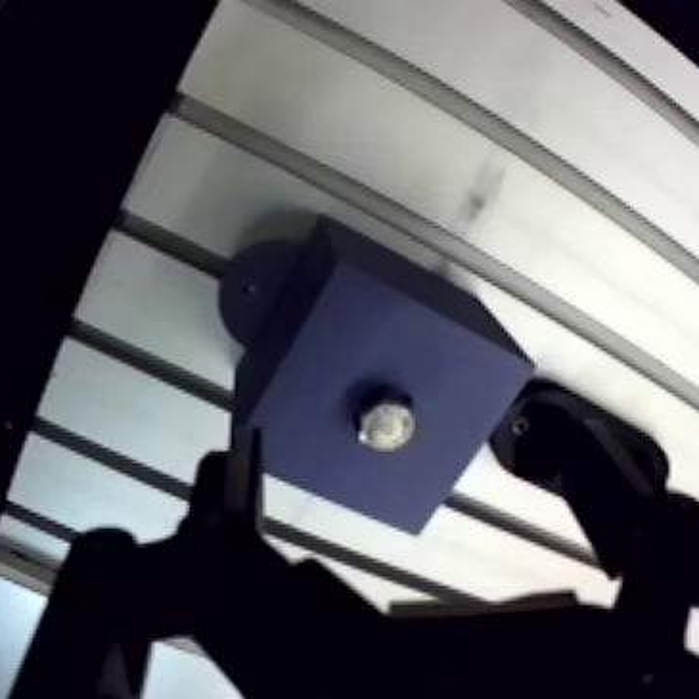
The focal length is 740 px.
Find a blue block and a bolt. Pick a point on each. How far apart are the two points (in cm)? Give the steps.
Blue block: at (315, 345), depth ~ 22.4 cm
Bolt: at (385, 420), depth ~ 23.0 cm
Difference in the image plane ~ 3.2 cm
Depth difference = 23.0 - 22.4 = 0.6 cm
Total distance = sqrt(difference in the image plane**2 + depth difference**2) = sqrt(3.2**2 + 0.6**2) = 3.3 cm
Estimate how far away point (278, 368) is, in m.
0.227
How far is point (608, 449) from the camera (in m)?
0.150
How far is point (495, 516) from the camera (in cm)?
34.6
